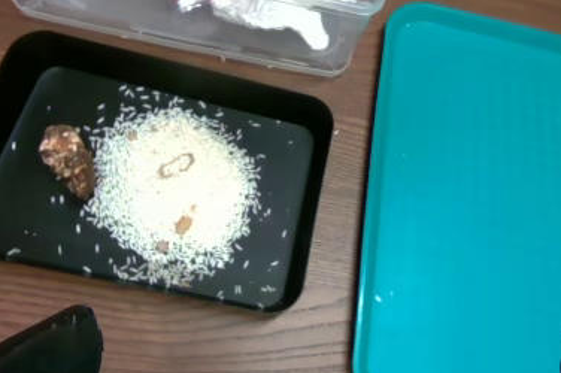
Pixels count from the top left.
Prompt: What is the real-world size of the brown food scrap at (66, 157) at its longest? Tell me briefly.
Response: Roughly 6.0 cm at its longest.

Prompt: For my lab report, what is the width of the brown food scrap at (66, 157)? Tell me briefly.
Response: Approximately 3.0 cm.

Prompt: whats closer to the camera the brown food scrap at (66, 157) or the teal tray at (516, 242)
Tell me briefly.
Response: The brown food scrap is closer.

